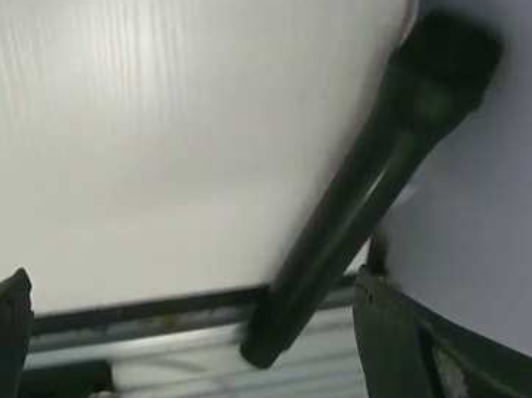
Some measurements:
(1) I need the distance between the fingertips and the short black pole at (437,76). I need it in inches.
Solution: 7.1 in
